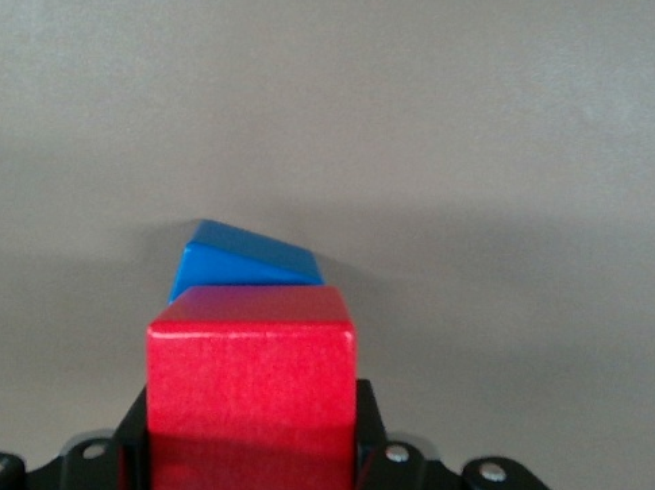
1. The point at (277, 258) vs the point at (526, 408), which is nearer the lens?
The point at (277, 258).
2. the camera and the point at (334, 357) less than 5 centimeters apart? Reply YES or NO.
NO.
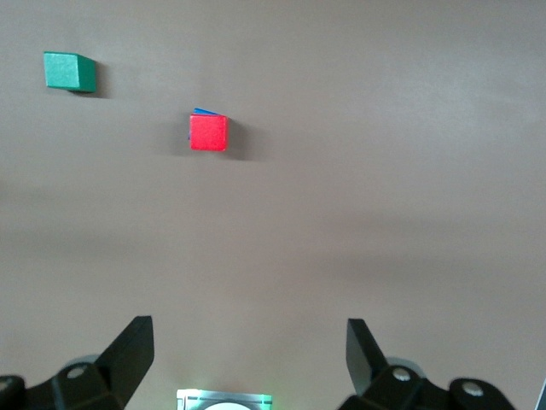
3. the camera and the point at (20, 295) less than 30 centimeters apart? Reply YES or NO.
NO.
